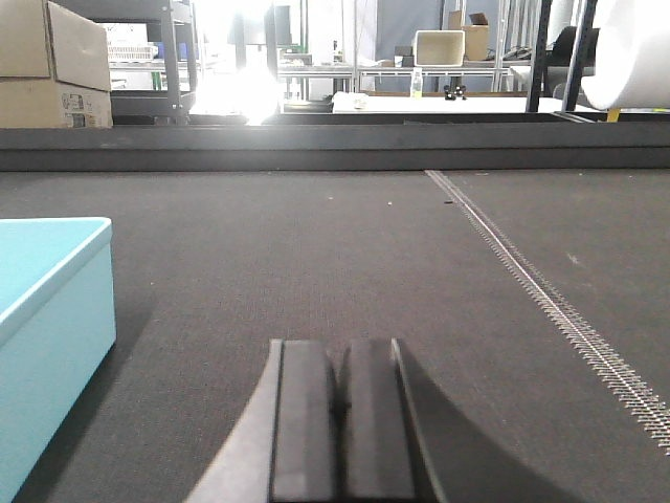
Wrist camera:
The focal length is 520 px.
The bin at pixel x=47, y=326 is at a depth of 31 centimetres.
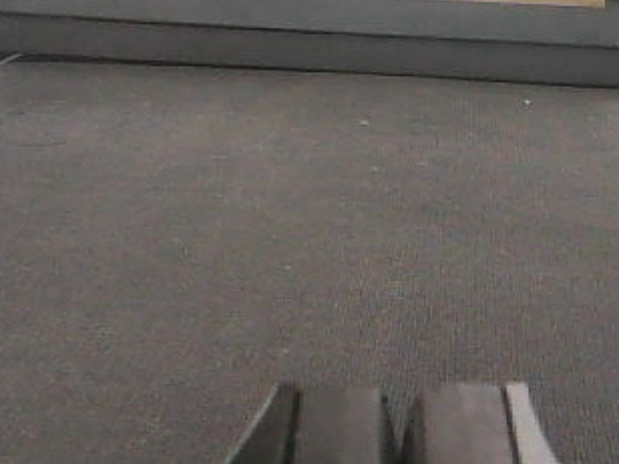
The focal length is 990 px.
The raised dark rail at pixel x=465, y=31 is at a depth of 92 centimetres.
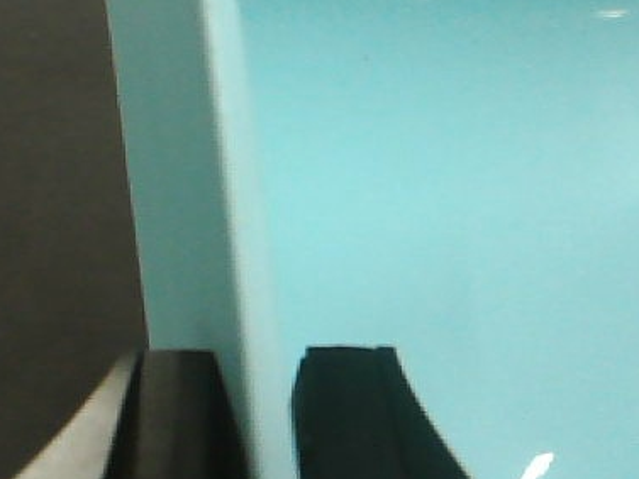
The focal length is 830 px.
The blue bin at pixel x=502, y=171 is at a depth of 23 centimetres.
